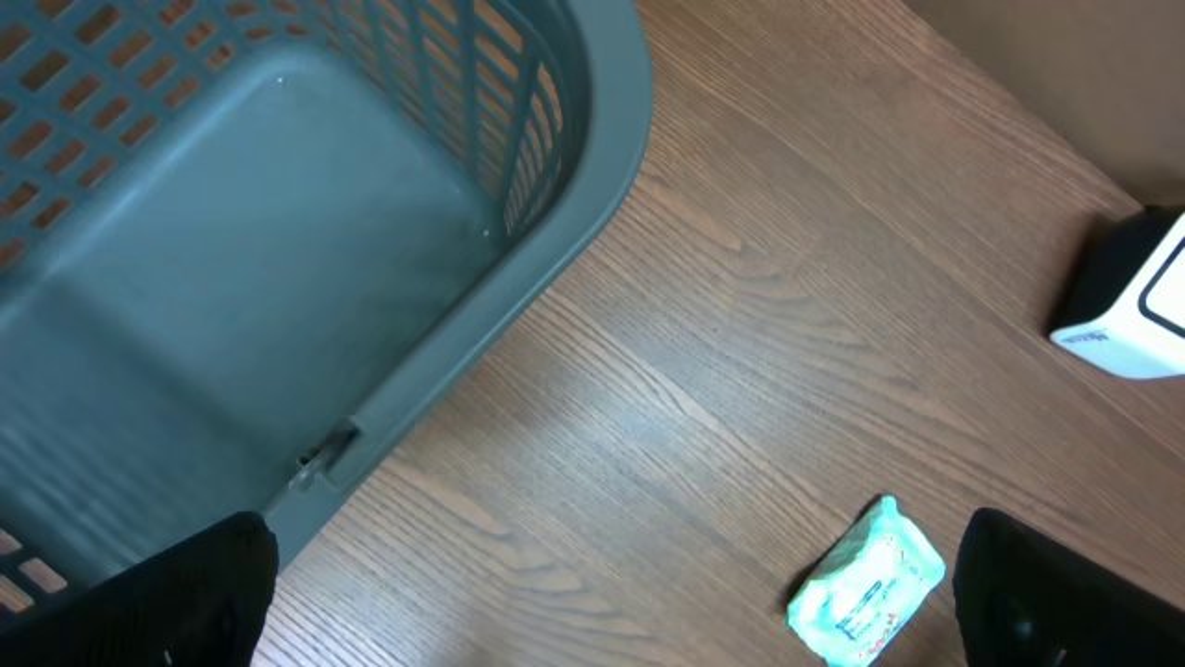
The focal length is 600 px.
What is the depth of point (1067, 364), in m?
0.505
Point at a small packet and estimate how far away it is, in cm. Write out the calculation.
Location: (865, 590)
Edge pixels: (828, 552), (906, 620)
Size in pixels = √((906 − 828)² + (620 − 552)²) = 103 px
Real size ≈ 7.4 cm
Distance = focal length × real size / size in pixels = 600 × 7.4 / 103 = 43.1 cm
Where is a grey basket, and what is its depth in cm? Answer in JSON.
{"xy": [310, 176], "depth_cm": 43.9}
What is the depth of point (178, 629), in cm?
7.4
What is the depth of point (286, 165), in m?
0.437
